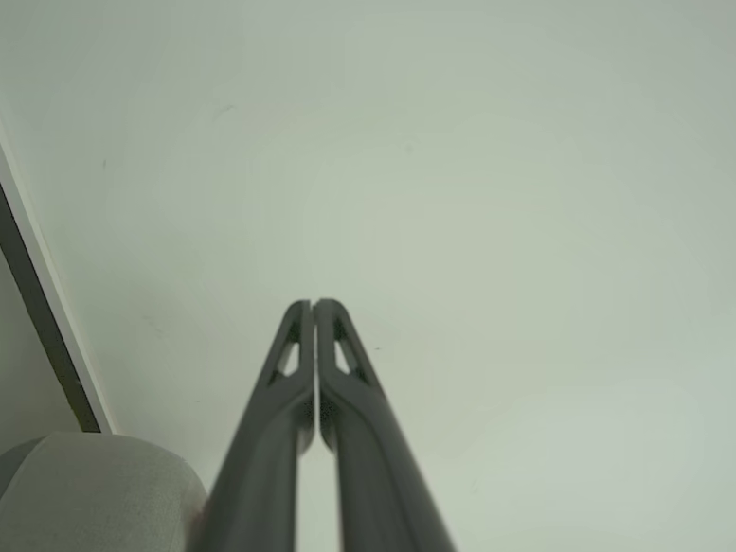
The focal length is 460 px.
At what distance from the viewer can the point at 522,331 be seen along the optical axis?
2.660 ft

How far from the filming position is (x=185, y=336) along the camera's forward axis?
2.532 feet

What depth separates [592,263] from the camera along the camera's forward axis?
0.745 m

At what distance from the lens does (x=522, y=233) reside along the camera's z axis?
2.322ft

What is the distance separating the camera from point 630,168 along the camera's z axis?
665mm

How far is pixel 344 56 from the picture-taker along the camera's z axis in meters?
0.556

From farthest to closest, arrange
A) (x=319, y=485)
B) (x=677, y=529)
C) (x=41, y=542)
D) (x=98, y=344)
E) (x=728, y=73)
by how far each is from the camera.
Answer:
1. (x=677, y=529)
2. (x=319, y=485)
3. (x=98, y=344)
4. (x=728, y=73)
5. (x=41, y=542)

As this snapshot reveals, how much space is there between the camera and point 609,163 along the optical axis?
65.9cm

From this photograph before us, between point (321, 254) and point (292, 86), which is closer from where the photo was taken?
point (292, 86)

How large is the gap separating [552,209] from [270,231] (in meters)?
0.403

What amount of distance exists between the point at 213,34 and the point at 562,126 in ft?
1.478

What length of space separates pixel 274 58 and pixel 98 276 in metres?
0.443

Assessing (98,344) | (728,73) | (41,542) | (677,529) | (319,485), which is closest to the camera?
(41,542)

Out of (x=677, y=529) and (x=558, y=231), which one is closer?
(x=558, y=231)

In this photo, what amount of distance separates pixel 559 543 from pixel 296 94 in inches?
47.73

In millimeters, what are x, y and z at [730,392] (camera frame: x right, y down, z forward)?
(661, 214, 915)

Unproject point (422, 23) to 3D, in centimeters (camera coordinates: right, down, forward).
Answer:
(6.3, -29.3, 54.5)

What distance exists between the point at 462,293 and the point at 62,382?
29.47 inches

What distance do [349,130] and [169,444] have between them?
742 mm

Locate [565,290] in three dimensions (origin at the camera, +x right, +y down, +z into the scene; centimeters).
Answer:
(30.6, 2.2, 77.0)

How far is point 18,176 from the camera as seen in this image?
0.599 meters

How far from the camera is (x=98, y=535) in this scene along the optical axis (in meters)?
0.512

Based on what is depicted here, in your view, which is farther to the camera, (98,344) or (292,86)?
(98,344)
